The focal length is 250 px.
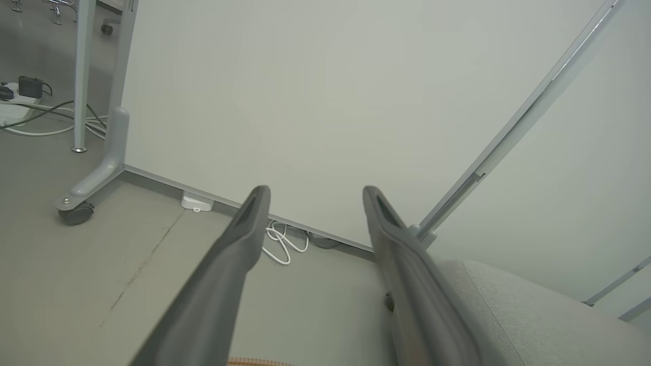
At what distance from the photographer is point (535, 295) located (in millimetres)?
566

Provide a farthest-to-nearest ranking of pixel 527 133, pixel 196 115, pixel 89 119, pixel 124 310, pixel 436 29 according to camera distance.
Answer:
pixel 89 119
pixel 527 133
pixel 196 115
pixel 436 29
pixel 124 310

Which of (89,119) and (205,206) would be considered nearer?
(205,206)

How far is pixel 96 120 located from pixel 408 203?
121.2 centimetres

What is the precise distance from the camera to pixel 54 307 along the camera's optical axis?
43.2 centimetres

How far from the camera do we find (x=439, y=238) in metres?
0.927

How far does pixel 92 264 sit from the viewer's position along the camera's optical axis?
0.523 m

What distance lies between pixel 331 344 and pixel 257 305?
0.219m

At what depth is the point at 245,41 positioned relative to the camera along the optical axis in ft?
1.855

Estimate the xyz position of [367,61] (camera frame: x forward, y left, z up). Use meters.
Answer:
(0.603, -0.104, 0.283)

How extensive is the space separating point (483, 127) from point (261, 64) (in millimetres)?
636

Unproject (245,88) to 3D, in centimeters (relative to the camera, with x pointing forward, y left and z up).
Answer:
(61.8, 20.1, 22.2)

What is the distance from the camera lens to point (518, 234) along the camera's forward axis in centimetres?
93.2

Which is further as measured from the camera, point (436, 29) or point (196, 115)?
point (196, 115)

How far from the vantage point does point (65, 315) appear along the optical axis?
0.430 metres

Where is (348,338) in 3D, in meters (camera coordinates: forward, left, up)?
(0.675, -0.063, -0.446)

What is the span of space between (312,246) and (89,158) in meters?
0.780

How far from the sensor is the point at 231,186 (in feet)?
2.486

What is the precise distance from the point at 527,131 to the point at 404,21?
498 mm

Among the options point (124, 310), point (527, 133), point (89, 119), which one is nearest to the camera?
point (124, 310)

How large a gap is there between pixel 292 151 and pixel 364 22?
37.0 cm

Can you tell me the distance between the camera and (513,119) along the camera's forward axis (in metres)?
0.701

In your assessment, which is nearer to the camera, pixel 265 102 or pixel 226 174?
pixel 265 102
